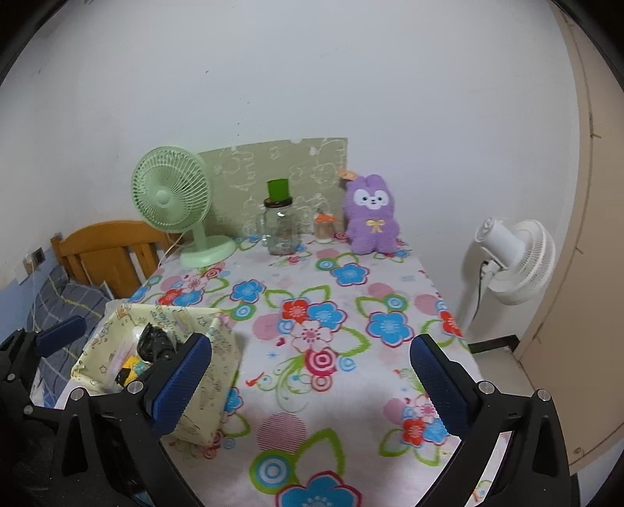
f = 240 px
What's the camera's distance to pixel (267,382)?
Options: 198mm | 296mm
-> 296mm
Guess how far the tabletop at pixel (312,390) is from the lens.
Options: 135mm | 283mm | 593mm
-> 283mm
Tell me the distance from the camera to pixel (134,280).
Options: 823mm | 415mm | 210mm | 106mm
-> 823mm
